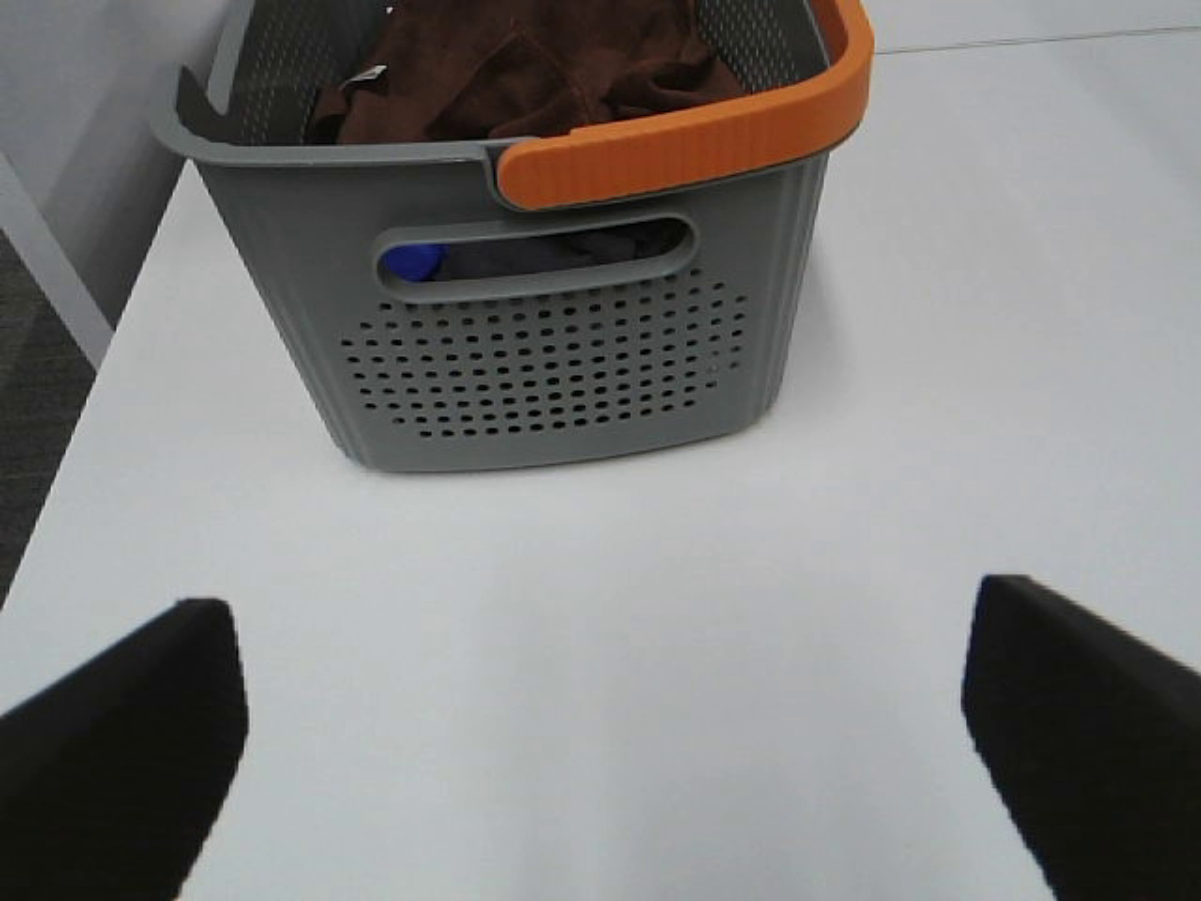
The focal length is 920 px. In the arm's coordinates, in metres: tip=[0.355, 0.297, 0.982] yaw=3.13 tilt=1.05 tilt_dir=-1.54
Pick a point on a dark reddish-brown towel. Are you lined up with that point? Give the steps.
Dark reddish-brown towel: at (547, 64)
Where the gripper would land if it went straight down: below the picture
Gap right in the picture: about -0.034 m
Gap up in the picture: about 0.397 m
Picture right, in the arm's axes = (cos(yaw), sin(yaw)) = (cos(3.13), sin(3.13)) = (-1.000, 0.012)
Picture up, in the arm's axes = (-sin(yaw), cos(yaw)) = (-0.012, -1.000)
Move = gap right * picture right + gap up * picture up = -0.034 * (-1.000, 0.012) + 0.397 * (-0.012, -1.000) = (0.029, -0.397) m
Target = tip + move = (0.355, 0.297) + (0.029, -0.397) = (0.384, -0.100) m
Distance to move = sqrt(0.029^2 + (-0.397)^2) = 0.398 m
Lined up (within 0.02 m)? 0.398 >= 0.02, so no
